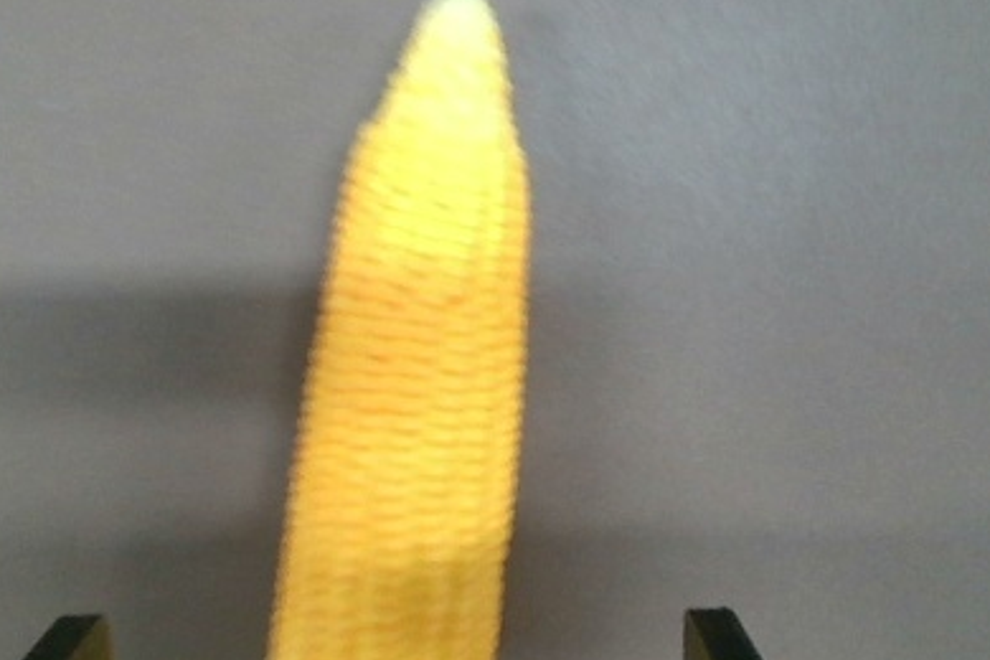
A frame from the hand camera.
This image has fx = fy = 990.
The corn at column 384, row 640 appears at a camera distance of 8 inches.
